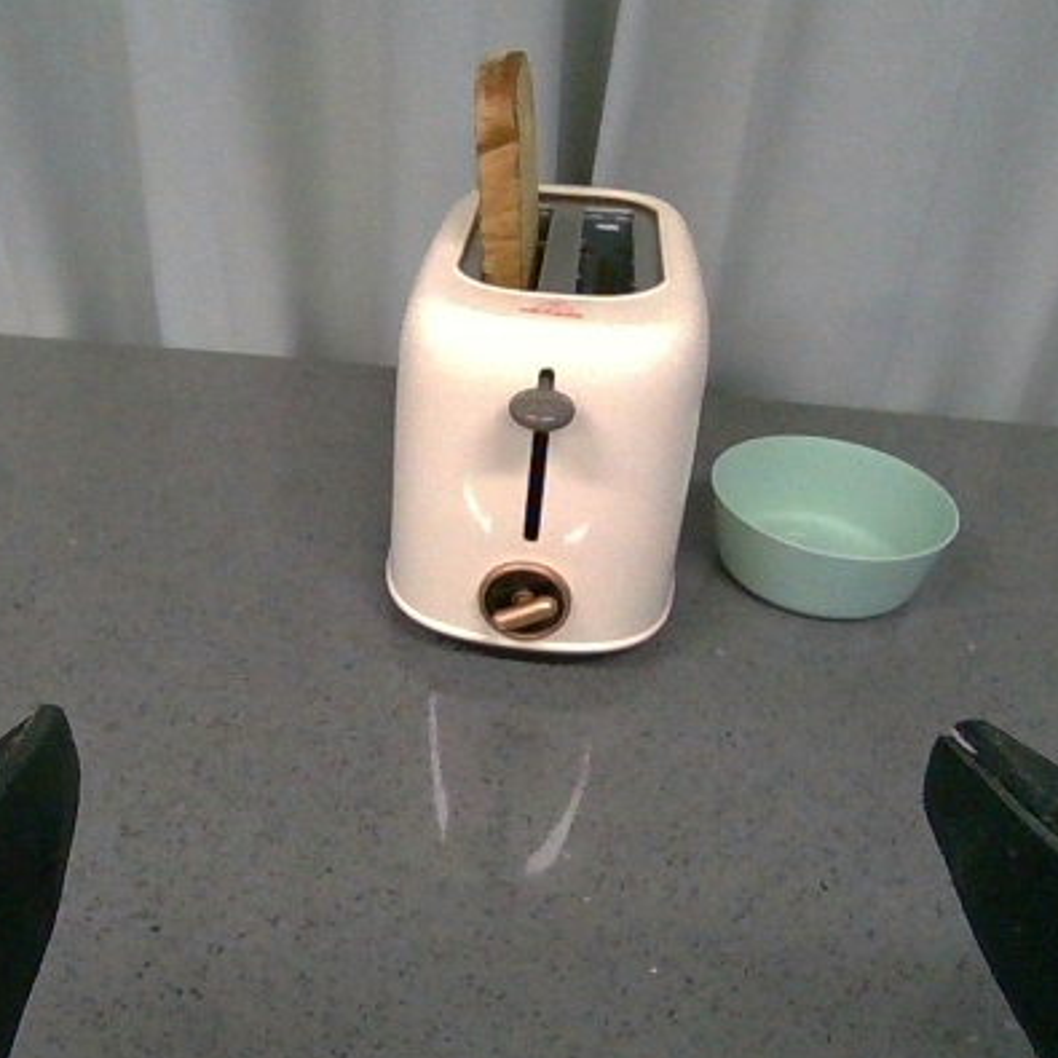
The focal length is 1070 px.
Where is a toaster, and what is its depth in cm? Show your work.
Position in the image: (550, 397)
Edge pixels: (398, 407), (694, 429)
Size in pixels = √((694 − 398)² + (429 − 407)²) = 297 px
Physical size ≈ 11.9 cm
Distance from the camera = focal length × physical size ÷ size in pixels = 1070 × 11.9 ÷ 297 = 42.9 cm
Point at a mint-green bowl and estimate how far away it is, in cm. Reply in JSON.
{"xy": [831, 526], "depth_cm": 58.5}
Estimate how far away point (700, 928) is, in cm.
36.6
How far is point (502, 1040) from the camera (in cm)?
32.9
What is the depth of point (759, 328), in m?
0.718
